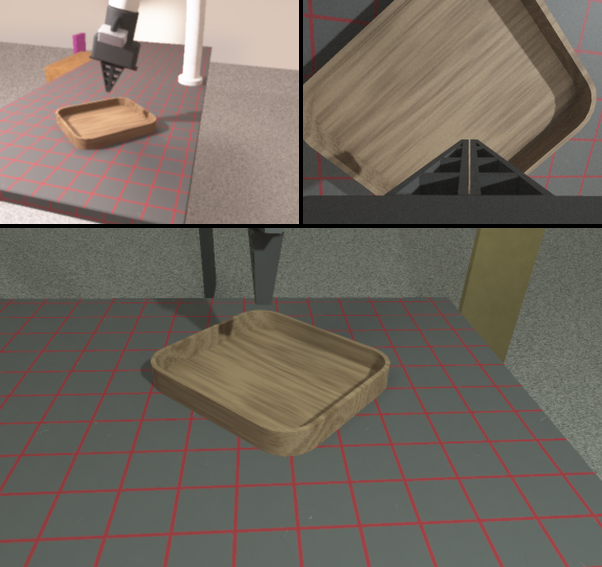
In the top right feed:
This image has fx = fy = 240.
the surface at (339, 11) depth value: 19.1 centimeters
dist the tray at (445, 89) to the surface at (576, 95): 13.3 centimeters
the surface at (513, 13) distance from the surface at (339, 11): 14.0 centimeters
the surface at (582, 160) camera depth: 26.4 centimeters
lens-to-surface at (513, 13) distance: 20.5 centimeters
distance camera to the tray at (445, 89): 21.6 centimeters
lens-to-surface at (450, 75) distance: 21.3 centimeters
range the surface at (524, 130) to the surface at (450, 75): 9.5 centimeters
